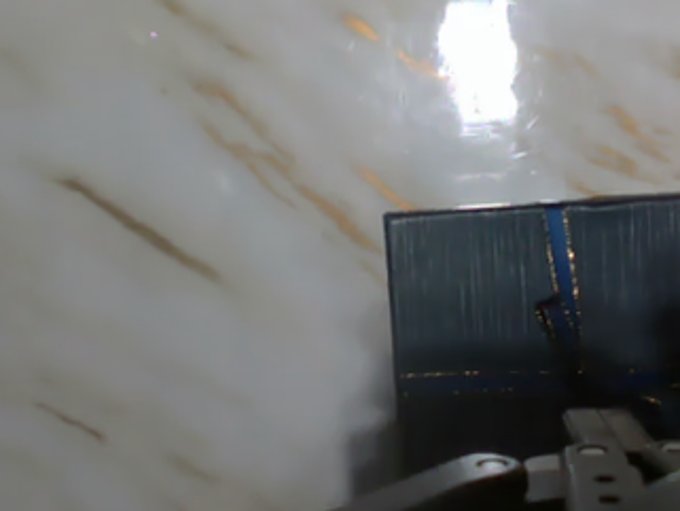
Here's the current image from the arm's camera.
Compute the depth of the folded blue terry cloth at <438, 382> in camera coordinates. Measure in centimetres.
I don't see any folded blue terry cloth in this image.

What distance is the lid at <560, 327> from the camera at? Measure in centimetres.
I'd say 41.4 cm.

